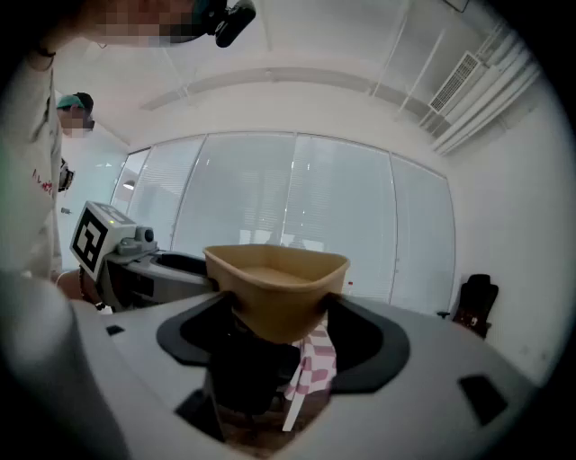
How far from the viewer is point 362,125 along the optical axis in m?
1.246

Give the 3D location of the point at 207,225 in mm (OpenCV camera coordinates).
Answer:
(-688, -34, 1171)

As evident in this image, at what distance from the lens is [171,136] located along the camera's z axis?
4.513 ft

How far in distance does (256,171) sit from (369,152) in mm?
1216

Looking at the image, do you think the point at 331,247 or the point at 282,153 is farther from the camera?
the point at 282,153

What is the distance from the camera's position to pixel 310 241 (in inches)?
43.75

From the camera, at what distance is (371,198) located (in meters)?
1.129

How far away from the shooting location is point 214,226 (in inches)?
45.94

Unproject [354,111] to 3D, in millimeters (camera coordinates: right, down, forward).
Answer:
(922, -1500, 1279)

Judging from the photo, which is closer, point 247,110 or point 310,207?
point 310,207

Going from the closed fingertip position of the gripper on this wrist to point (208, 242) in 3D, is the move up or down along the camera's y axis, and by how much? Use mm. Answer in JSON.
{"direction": "down", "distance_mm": 62}

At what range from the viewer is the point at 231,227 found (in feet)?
3.798

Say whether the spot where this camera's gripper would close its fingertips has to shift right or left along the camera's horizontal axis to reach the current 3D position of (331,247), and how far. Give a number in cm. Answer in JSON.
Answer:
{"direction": "right", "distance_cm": 42.7}

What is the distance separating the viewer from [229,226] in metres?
1.159

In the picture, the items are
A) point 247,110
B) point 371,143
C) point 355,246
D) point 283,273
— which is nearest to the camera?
point 283,273

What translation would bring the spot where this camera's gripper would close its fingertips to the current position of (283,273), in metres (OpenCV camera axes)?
(0.009, -0.001, 0.049)

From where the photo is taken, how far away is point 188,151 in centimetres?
131.1

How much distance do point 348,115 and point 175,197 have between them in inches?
87.77

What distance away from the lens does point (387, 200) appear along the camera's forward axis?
3.650 ft

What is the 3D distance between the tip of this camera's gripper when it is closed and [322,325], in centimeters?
77.3

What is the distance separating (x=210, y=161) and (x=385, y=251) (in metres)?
1.963

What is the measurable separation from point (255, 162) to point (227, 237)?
2.532ft

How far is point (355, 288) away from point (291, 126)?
1.742 m

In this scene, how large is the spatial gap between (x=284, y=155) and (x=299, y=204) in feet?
1.719

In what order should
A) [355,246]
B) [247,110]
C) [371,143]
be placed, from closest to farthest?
[355,246] < [371,143] < [247,110]

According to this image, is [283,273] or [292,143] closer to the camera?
[283,273]

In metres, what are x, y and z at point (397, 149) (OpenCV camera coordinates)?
(1.371, -0.950, 1.179)
